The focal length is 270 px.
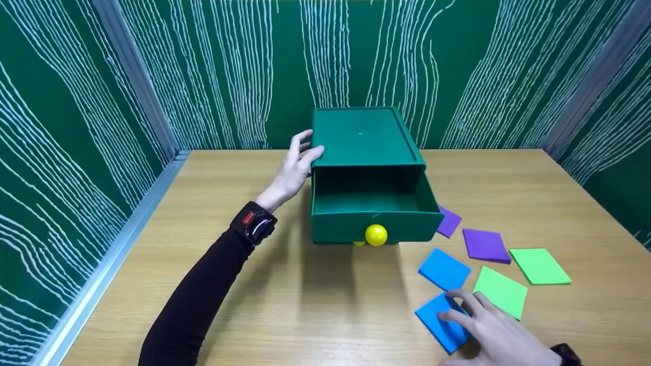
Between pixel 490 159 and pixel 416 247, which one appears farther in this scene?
pixel 490 159

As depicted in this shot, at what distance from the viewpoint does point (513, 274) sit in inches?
20.50

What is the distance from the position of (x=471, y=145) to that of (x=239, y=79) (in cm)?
73.9

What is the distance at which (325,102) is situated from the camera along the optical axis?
0.767 meters

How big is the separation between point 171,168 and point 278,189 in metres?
0.572

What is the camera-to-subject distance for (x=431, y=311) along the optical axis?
1.556 ft

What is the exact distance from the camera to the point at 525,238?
0.581m

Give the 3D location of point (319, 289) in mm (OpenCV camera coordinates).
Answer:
(12, 199, 510)

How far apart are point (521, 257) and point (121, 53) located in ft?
3.385

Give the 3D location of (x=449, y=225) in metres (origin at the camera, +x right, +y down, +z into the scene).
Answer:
(0.312, 0.092, 0.615)

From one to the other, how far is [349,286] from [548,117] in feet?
2.598

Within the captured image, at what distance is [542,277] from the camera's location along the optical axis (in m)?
0.514

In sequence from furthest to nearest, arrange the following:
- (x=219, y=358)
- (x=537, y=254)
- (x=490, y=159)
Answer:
(x=490, y=159)
(x=537, y=254)
(x=219, y=358)

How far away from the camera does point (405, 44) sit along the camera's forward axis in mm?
652

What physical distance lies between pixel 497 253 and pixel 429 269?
0.153 metres

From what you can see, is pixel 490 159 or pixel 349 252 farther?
pixel 490 159

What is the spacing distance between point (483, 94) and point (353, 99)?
35.9cm

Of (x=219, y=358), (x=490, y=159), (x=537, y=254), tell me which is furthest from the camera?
(x=490, y=159)

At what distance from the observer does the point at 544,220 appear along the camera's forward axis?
0.623 meters

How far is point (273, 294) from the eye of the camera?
1.655ft

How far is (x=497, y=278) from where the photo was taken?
1.684 feet

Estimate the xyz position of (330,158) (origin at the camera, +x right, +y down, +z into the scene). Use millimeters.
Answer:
(29, -44, 449)
